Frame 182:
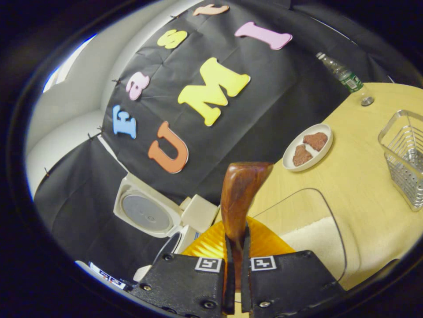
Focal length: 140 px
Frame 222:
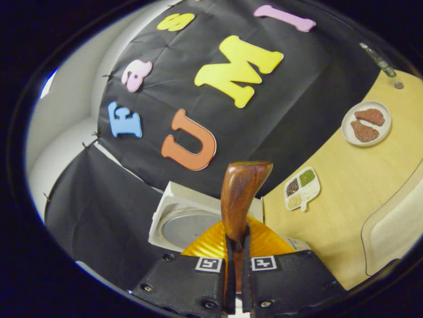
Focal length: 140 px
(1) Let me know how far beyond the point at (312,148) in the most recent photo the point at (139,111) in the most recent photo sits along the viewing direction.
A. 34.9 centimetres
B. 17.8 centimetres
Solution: B.
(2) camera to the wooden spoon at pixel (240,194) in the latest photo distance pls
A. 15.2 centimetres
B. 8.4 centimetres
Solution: B.
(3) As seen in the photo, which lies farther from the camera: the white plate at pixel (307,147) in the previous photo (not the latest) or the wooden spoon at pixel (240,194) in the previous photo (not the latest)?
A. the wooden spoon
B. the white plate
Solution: B.
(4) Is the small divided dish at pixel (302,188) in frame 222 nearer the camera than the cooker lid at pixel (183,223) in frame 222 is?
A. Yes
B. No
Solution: B.
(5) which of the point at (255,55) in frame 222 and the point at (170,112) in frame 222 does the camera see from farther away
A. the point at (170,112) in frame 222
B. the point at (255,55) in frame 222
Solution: A.
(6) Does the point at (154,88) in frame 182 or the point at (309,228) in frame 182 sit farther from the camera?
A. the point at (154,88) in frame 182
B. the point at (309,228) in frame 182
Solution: A.
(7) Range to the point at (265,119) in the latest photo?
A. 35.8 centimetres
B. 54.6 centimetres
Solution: B.
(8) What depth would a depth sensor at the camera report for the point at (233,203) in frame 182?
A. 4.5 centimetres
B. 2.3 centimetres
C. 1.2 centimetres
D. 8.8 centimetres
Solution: D.
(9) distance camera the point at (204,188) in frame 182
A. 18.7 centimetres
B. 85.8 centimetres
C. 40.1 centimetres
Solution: B.
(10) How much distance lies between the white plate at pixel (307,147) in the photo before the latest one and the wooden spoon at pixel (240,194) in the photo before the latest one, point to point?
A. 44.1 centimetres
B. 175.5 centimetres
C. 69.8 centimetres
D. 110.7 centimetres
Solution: A.
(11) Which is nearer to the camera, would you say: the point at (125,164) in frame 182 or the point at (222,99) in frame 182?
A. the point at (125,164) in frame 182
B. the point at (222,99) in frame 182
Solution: B.
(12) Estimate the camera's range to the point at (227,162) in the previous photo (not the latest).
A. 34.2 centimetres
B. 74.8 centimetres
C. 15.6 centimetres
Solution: B.
